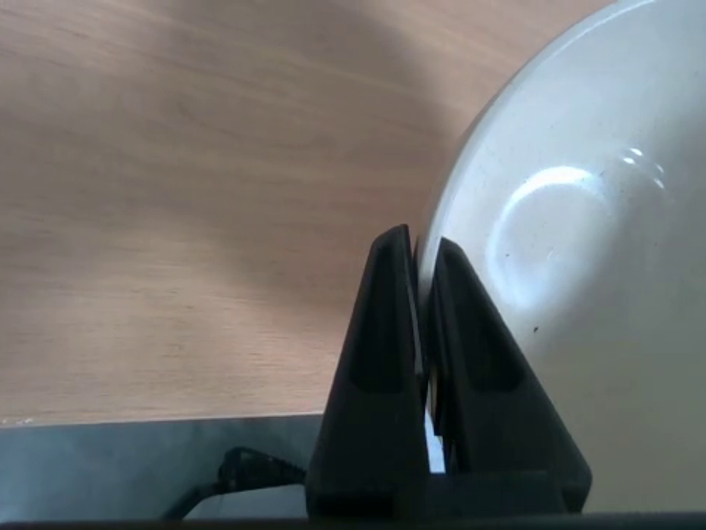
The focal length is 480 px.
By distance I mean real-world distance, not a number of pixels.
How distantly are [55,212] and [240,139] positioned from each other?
0.069 meters

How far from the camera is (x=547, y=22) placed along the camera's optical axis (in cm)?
29.0

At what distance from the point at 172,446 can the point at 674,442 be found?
0.862 metres

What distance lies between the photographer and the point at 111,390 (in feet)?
0.496

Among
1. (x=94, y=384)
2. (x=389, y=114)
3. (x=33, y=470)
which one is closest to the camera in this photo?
(x=94, y=384)

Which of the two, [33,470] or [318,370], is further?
[33,470]

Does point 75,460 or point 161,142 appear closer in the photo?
point 161,142

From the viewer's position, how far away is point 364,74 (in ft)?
0.732

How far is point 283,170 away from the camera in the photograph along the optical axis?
0.194 m

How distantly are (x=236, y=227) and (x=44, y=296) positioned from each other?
0.063 metres

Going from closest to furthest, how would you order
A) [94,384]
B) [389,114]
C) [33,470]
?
1. [94,384]
2. [389,114]
3. [33,470]

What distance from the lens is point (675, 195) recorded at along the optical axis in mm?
171

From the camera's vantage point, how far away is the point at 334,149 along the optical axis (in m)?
0.207

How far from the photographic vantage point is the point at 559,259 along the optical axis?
176mm

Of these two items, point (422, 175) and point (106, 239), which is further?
point (422, 175)

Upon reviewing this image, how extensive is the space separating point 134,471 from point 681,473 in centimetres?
87.9

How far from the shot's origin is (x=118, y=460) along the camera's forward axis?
824 mm

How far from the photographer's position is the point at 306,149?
0.659ft

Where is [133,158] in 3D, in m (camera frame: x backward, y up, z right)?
(-0.170, 0.037, -0.076)

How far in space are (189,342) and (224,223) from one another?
0.146 feet

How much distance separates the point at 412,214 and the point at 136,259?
11.5cm

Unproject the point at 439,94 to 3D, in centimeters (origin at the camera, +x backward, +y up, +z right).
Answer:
(-24.1, 8.6, 4.4)

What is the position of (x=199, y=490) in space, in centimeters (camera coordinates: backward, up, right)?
(-86.2, -40.4, -27.3)
